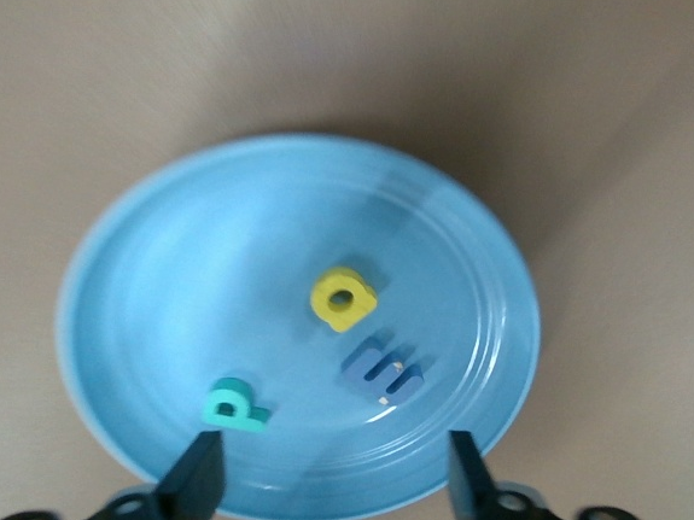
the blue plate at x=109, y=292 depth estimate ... 0.190 metres.
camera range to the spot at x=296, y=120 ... 0.181 metres.
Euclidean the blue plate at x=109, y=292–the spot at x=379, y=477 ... 0.158 metres.
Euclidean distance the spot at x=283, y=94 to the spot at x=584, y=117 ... 0.120 metres.
